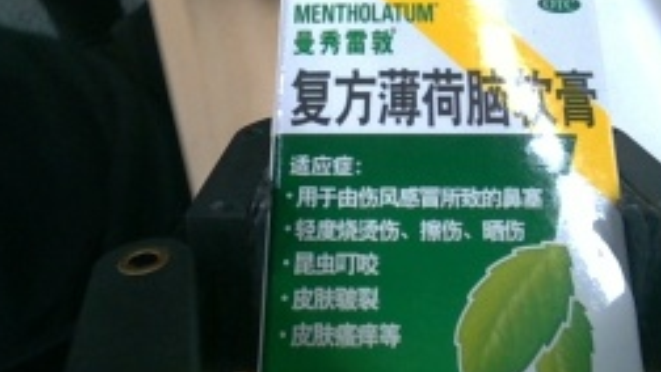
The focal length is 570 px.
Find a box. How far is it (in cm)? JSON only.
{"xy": [449, 331], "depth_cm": 7.5}
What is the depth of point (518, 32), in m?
0.088
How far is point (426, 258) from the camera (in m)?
0.077
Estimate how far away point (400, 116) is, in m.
0.083
